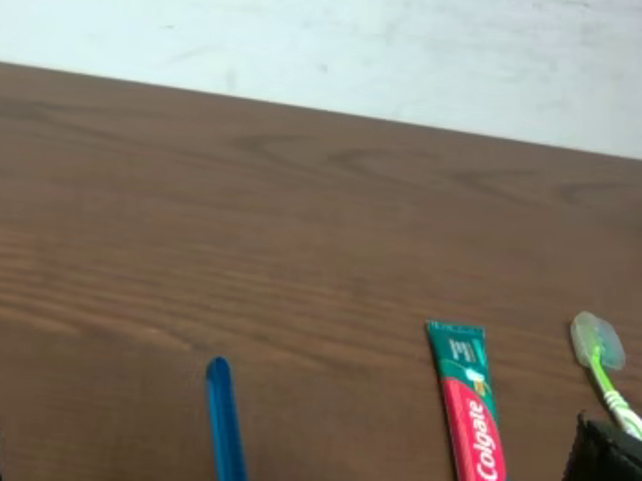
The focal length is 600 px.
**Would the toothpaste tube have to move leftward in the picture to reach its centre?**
Yes

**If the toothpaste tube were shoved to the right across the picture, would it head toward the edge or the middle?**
The edge

